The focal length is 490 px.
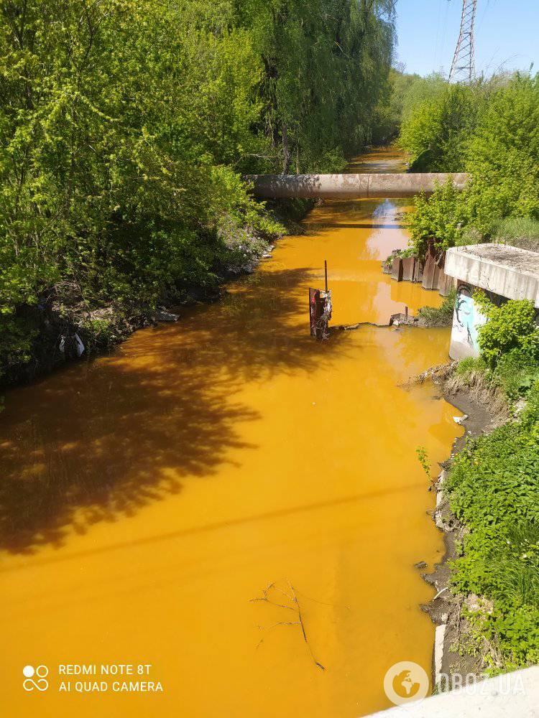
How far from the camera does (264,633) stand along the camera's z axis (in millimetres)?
5398

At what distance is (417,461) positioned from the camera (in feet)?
26.4

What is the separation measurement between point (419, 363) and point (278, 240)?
522 inches

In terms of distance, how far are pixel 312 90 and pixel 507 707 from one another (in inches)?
997

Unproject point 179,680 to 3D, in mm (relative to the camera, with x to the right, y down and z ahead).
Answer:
(-918, 3273, 4957)

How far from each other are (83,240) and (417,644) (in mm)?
9801

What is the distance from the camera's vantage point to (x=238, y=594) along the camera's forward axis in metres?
5.88

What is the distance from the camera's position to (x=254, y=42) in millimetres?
21484

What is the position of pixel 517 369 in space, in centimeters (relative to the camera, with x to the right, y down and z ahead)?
(431, 18, 846)

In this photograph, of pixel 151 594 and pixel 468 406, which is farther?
pixel 468 406

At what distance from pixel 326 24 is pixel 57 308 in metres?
20.6

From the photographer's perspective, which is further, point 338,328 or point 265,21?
point 265,21

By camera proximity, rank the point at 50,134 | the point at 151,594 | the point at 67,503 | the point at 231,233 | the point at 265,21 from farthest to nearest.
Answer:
the point at 265,21 → the point at 231,233 → the point at 50,134 → the point at 67,503 → the point at 151,594

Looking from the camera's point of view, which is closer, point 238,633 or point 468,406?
point 238,633

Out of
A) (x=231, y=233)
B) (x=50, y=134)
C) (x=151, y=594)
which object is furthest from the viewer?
(x=231, y=233)

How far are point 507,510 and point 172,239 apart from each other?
1005 centimetres

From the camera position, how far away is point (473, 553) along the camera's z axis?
5.58m

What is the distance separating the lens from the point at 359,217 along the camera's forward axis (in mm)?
26359

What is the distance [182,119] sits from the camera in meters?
13.2

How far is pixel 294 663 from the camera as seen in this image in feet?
16.7

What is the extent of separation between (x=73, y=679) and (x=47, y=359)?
297 inches

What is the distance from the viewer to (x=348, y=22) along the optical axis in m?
25.8

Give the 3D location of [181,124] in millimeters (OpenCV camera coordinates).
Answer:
(-2437, -6496, 13484)
